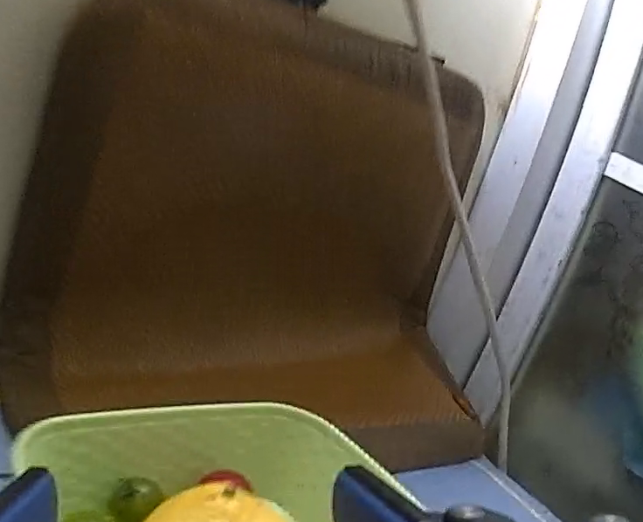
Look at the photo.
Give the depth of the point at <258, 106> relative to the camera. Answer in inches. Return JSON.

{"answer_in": 15.9}

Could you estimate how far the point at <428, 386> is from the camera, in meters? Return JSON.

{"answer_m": 0.535}

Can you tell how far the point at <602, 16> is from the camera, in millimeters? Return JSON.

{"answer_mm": 547}

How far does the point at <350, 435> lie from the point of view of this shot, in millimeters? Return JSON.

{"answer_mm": 433}

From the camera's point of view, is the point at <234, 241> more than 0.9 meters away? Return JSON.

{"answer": false}

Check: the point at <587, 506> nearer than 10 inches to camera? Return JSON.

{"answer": false}

